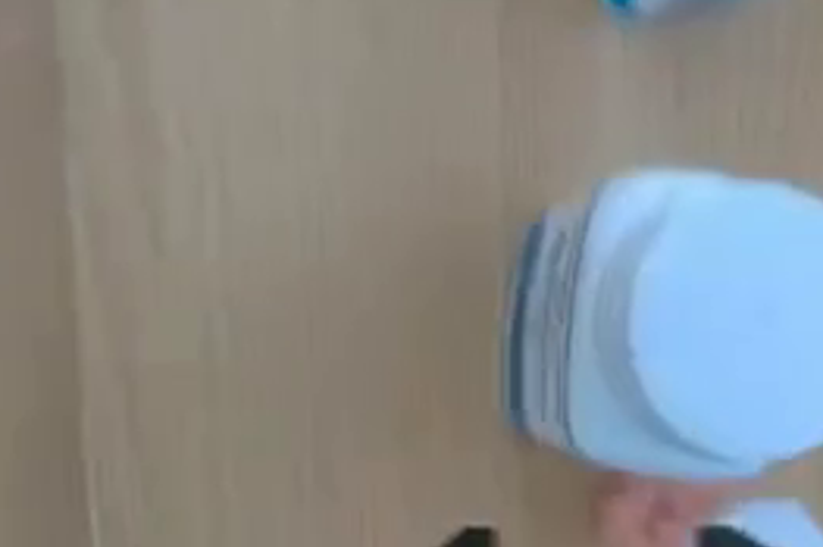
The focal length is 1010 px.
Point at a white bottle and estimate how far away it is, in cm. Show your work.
Position in the image: (696, 317)
Edge pixels: (679, 475), (713, 174)
Span in pixels = sqrt((713 - 679)**2 + (475 - 174)**2) = 303 px
Actual span ~ 4.5 cm
Depth = focal length * actual span / span in pixels = 1010 * 4.5 / 303 = 15.0 cm
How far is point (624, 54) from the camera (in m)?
0.214
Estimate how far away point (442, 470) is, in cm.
21.5
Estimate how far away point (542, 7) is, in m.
0.210
